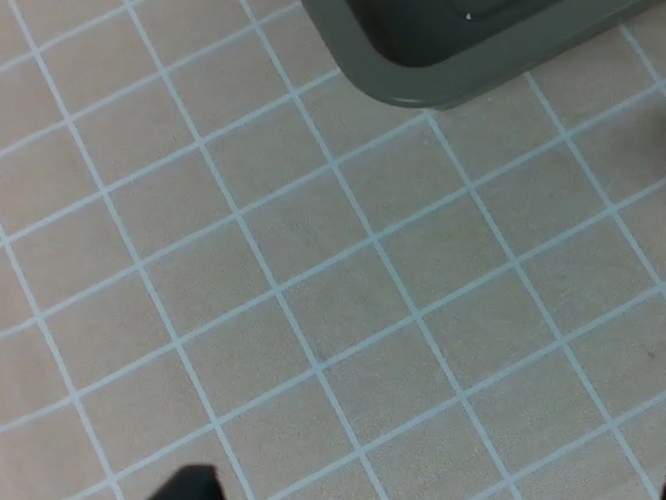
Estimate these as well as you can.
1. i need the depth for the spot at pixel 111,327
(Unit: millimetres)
It's about 455 millimetres away.
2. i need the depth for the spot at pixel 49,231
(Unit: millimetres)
It's about 472 millimetres away.
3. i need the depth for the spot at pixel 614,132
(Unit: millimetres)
It's about 446 millimetres away.
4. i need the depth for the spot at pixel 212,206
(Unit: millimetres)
It's about 464 millimetres away.
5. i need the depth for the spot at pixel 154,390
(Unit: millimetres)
It's about 444 millimetres away.
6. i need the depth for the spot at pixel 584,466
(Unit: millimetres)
It's about 407 millimetres away.
